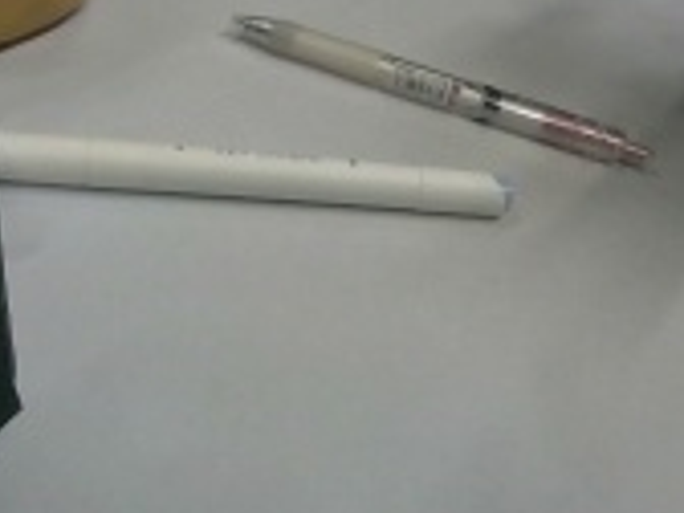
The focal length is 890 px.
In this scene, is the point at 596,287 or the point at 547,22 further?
the point at 547,22

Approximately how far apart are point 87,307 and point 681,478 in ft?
0.463

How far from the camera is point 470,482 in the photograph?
7.56 inches

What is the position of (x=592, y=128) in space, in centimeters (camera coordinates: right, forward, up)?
(8.4, 29.4, 4.3)

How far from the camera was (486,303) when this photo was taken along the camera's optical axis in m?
0.233

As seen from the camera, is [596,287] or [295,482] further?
[596,287]

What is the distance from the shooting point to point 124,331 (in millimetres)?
203

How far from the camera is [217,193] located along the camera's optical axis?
240mm

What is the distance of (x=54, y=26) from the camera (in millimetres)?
289

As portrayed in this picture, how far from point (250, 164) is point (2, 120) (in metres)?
0.073

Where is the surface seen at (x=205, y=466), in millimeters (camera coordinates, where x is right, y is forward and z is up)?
(-27, 182, -42)

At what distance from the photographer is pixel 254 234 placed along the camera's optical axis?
0.235m

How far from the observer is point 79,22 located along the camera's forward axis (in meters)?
0.293

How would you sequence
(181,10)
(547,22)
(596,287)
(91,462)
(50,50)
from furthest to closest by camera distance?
(547,22) > (181,10) > (50,50) > (596,287) > (91,462)

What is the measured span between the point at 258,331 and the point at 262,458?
3.4 centimetres

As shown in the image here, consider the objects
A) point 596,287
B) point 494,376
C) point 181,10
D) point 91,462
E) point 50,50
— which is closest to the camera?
point 91,462

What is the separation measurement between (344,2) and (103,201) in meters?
0.152

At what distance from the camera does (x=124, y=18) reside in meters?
0.301

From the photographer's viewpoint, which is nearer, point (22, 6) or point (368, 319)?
point (368, 319)

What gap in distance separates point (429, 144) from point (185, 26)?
97 millimetres

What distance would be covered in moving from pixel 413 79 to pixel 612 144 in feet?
0.231

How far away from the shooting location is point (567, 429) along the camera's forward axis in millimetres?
208

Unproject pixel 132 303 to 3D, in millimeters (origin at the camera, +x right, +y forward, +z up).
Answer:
(-49, 209, -11)
